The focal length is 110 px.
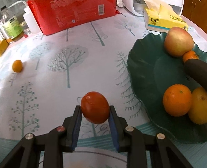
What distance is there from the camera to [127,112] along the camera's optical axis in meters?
0.148

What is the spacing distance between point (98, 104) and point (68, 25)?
315 mm

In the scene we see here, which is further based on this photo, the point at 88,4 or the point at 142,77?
the point at 88,4

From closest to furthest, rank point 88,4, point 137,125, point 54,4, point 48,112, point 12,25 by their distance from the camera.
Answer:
point 137,125, point 48,112, point 54,4, point 88,4, point 12,25

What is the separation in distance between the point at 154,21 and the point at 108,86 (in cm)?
23.4

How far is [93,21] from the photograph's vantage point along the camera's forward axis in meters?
0.328

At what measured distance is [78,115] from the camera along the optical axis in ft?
0.317

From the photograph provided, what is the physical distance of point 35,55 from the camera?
9.83 inches

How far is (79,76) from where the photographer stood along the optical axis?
0.630 ft

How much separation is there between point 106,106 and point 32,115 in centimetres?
14.2

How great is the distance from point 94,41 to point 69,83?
0.129m

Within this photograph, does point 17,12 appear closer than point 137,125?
No

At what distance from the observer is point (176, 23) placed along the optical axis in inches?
8.46

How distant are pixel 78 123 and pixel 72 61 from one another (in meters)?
0.157

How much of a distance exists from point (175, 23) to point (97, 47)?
242 millimetres

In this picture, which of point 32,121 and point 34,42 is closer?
point 32,121

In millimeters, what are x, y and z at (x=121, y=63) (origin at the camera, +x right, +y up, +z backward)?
(35, 38, -201)

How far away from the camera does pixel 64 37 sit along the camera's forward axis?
0.925 feet

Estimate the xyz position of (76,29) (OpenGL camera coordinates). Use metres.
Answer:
(-0.085, 0.173, -0.301)

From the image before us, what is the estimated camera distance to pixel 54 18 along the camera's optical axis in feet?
0.852

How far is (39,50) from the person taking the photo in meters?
0.262

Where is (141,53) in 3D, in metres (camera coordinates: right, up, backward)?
(0.072, 0.057, -0.187)

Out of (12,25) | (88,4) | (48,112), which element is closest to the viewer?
(48,112)
